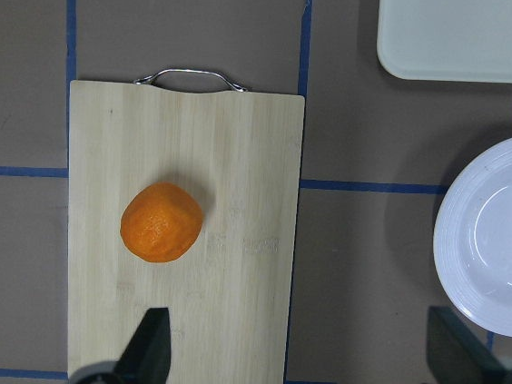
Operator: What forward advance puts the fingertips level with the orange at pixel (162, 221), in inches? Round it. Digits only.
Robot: 9
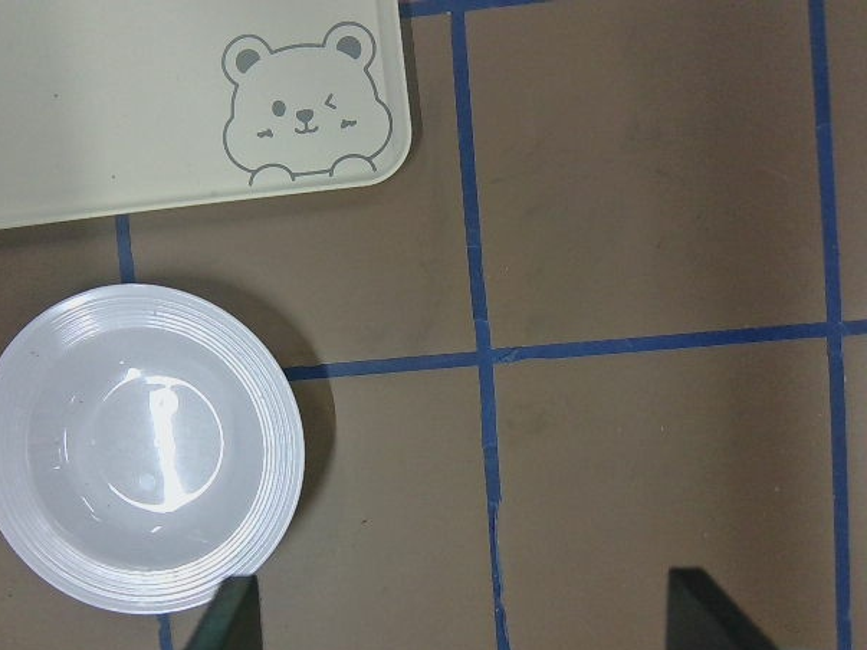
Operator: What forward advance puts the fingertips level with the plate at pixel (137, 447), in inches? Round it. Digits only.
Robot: 12
